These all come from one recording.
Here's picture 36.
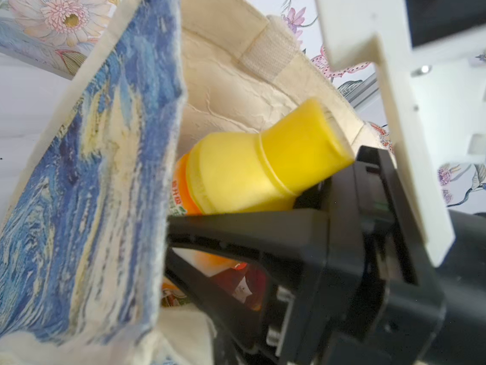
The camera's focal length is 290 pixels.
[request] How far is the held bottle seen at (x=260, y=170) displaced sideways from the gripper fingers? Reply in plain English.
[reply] From here, 17 mm to the right.
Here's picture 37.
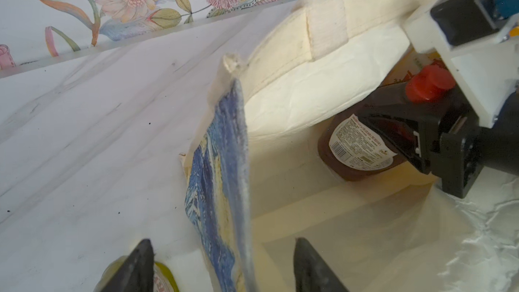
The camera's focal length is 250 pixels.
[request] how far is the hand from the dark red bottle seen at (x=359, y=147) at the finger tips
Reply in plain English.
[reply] roughly 251 mm
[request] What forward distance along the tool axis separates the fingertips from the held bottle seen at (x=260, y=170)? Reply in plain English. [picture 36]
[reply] Roughly 37 mm ahead of the tips.
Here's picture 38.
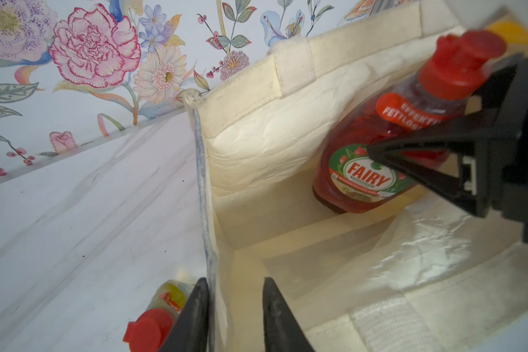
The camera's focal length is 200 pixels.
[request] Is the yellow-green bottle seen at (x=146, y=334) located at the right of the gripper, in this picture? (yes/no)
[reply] no
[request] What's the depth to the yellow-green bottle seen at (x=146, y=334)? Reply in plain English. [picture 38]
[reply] It's about 133 mm away.
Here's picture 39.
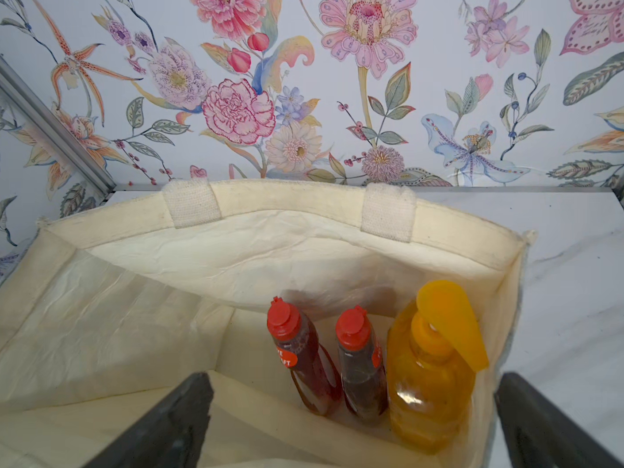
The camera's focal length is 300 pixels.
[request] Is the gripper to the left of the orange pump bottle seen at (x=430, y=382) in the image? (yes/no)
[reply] yes
